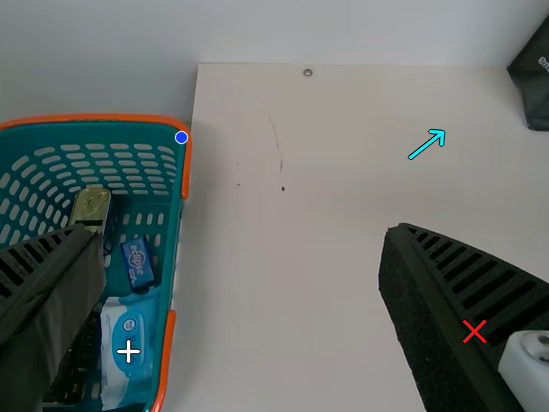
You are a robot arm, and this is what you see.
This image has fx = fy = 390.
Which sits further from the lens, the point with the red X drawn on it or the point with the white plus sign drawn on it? the point with the white plus sign drawn on it
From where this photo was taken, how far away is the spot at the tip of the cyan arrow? 54.2 cm
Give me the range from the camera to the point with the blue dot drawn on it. 46.3 cm
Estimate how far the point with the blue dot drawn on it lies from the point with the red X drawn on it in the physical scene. 43.1 cm
